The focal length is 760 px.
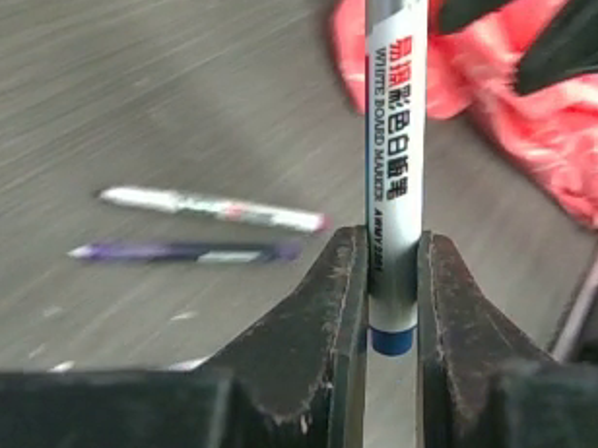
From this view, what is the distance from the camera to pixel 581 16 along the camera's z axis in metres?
0.206

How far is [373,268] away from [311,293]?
3.4cm

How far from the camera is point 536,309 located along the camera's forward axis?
0.528 m

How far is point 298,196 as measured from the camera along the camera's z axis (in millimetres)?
454

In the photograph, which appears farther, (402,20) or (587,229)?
(587,229)

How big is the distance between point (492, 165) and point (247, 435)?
22.39 inches

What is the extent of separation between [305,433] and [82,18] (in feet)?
1.353

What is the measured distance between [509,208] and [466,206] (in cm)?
4.9

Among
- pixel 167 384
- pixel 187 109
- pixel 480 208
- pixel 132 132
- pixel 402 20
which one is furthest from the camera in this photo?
pixel 480 208

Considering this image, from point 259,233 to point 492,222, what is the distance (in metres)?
0.206

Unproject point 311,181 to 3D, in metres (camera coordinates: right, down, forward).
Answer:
(0.009, -0.026, 0.467)

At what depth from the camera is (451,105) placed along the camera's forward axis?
22.75 inches

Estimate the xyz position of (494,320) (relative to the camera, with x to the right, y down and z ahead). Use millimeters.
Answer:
(25, 13, 97)

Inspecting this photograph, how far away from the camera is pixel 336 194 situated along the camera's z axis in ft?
1.551

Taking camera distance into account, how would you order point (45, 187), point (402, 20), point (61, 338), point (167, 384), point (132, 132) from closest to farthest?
point (167, 384) → point (402, 20) → point (61, 338) → point (45, 187) → point (132, 132)

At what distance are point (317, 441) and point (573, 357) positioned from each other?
49.6cm

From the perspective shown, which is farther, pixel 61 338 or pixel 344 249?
pixel 61 338

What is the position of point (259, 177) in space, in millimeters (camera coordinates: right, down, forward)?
(-22, -27, 445)

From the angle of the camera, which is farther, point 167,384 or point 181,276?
point 181,276

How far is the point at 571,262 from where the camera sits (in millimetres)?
582

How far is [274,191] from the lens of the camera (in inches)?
17.54

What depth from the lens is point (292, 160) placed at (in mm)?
466

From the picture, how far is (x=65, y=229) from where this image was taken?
0.363m
